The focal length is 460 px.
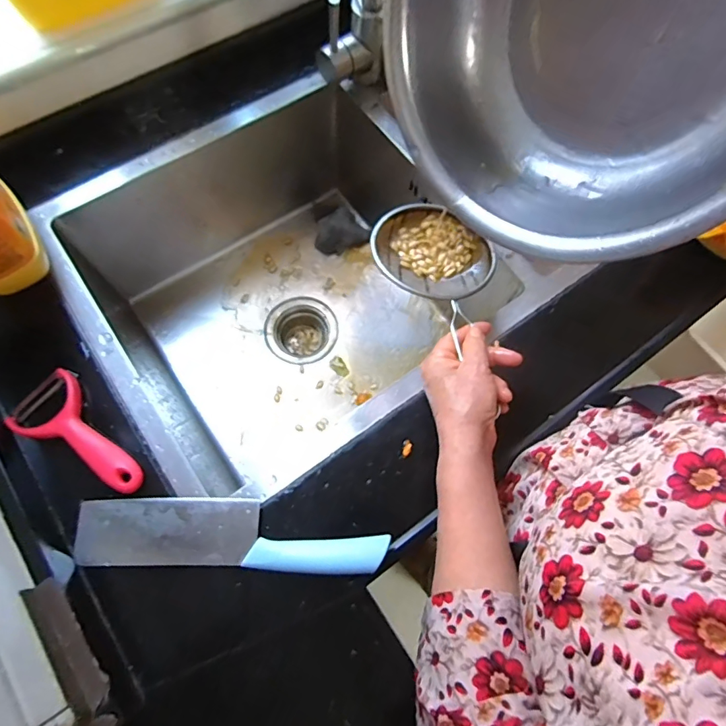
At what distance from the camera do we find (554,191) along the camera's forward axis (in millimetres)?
444

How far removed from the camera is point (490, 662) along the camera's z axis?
11.60 inches

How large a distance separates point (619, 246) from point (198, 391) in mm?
553

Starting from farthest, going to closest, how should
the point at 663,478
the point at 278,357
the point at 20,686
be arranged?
the point at 278,357 → the point at 20,686 → the point at 663,478

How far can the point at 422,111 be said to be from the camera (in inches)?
17.42

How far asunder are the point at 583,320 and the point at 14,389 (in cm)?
69.3

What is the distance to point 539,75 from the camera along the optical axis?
44.1 centimetres

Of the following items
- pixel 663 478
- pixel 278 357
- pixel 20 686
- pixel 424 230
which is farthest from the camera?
pixel 278 357

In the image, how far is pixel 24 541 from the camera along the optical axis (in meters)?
0.383

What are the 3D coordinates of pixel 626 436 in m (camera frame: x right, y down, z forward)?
(0.190, 0.053, 0.335)

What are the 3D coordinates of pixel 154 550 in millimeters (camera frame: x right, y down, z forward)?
(-185, 166, 410)

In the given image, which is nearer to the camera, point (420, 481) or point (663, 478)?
point (663, 478)

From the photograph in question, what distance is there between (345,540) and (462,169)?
0.365m

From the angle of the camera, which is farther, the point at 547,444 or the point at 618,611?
the point at 547,444

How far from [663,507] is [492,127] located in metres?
0.392

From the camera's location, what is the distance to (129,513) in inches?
16.60

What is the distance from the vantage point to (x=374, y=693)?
17.85 inches

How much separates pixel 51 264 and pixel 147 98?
9.75 inches

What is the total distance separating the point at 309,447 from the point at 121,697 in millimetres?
344

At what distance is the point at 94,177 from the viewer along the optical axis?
53.8cm

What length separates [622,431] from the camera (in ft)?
1.113

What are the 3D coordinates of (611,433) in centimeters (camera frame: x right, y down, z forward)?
(18.4, 5.2, 34.4)
